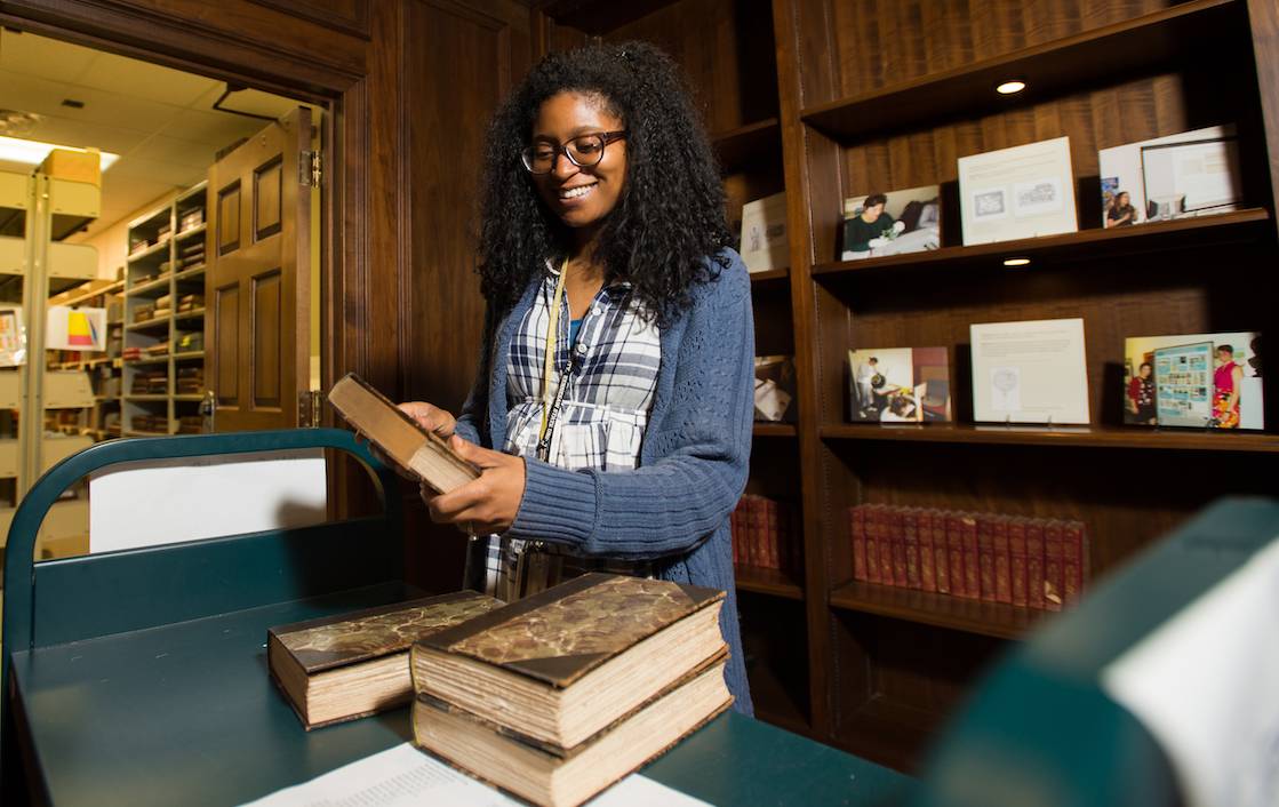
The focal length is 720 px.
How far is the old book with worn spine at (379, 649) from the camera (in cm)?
64.6
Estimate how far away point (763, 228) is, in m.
2.45
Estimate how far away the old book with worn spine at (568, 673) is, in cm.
51.7
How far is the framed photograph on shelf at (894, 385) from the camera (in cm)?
218.2
